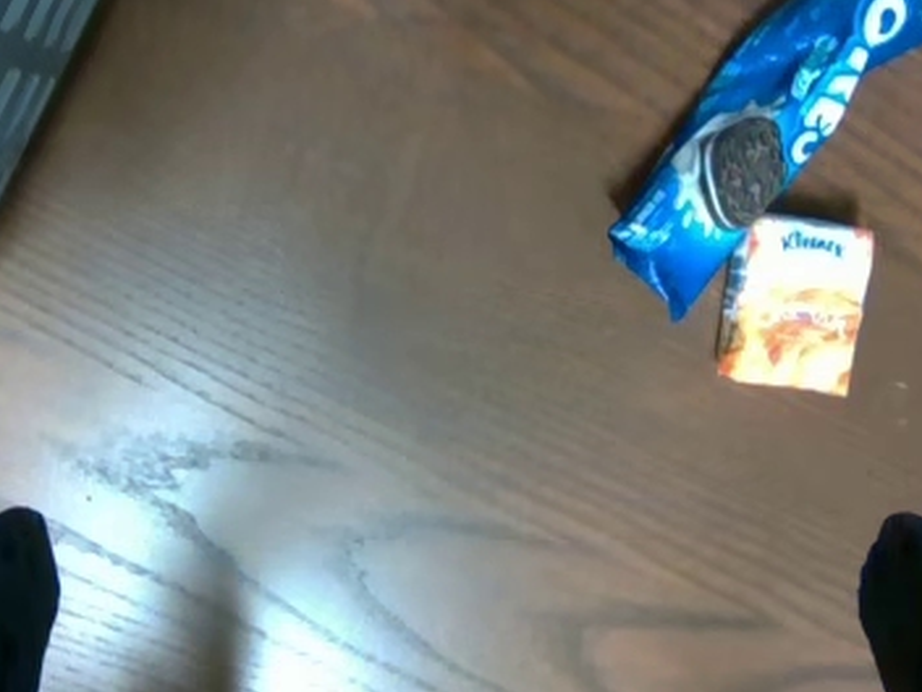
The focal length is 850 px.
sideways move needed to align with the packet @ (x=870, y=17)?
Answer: right 167 millimetres
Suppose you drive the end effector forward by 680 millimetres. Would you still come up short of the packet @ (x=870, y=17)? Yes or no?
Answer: no
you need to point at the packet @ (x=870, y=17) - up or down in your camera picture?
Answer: up
